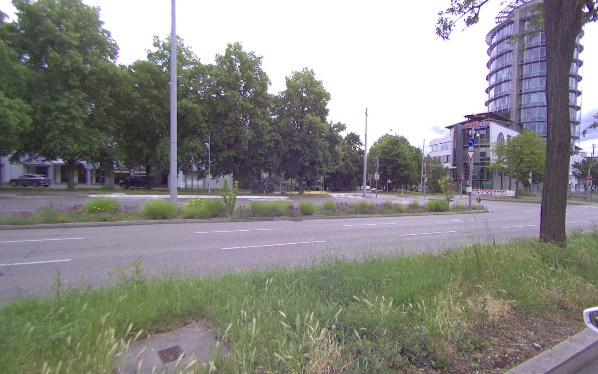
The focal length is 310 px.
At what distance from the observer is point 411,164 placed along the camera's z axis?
60.5 metres

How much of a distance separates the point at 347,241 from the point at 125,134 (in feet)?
93.6

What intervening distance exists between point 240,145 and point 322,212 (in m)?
18.2

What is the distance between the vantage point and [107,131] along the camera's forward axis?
88.3ft

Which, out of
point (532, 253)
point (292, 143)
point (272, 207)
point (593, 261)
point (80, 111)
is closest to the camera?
point (532, 253)

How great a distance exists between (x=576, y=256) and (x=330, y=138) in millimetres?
31156

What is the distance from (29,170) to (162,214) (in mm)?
47822

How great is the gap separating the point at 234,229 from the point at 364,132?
3449cm

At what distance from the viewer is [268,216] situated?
579 inches

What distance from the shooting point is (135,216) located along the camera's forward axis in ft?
42.1

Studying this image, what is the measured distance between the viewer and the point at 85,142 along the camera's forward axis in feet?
79.5

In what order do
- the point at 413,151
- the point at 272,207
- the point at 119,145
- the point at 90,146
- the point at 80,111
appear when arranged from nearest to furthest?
the point at 272,207 → the point at 80,111 → the point at 90,146 → the point at 119,145 → the point at 413,151

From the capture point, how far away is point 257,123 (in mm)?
31600

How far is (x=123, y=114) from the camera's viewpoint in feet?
91.0

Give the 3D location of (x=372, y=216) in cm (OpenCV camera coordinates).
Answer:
(375, 140, 1624)

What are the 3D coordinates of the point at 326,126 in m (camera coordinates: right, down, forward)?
(2.94, -6.92, 35.38)

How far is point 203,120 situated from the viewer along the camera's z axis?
32099mm

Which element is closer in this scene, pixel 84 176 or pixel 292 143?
pixel 292 143

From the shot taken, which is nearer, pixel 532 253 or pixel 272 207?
pixel 532 253

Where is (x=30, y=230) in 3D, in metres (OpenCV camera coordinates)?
(-8.31, 1.23, 9.42)

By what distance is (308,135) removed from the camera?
32282mm

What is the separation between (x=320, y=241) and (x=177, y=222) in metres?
6.66
